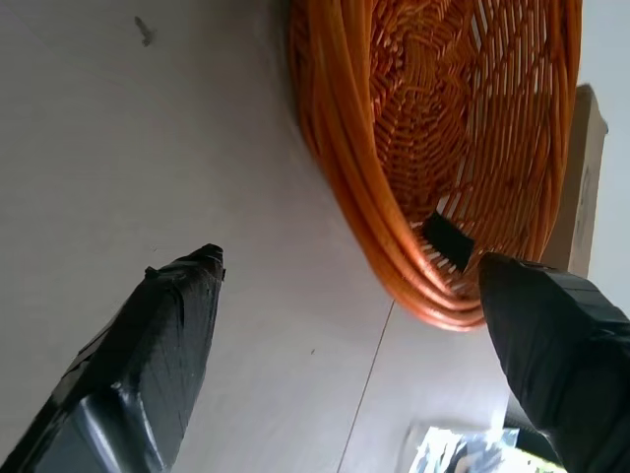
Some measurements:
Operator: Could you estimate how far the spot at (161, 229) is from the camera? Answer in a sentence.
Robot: The estimated depth of the spot at (161, 229) from the camera is 142 mm.
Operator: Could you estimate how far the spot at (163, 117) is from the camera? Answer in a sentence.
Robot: The estimated depth of the spot at (163, 117) from the camera is 137 mm.
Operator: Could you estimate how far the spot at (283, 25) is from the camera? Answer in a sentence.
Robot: The estimated depth of the spot at (283, 25) from the camera is 170 mm.
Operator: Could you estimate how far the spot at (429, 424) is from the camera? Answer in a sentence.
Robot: The estimated depth of the spot at (429, 424) from the camera is 348 mm.
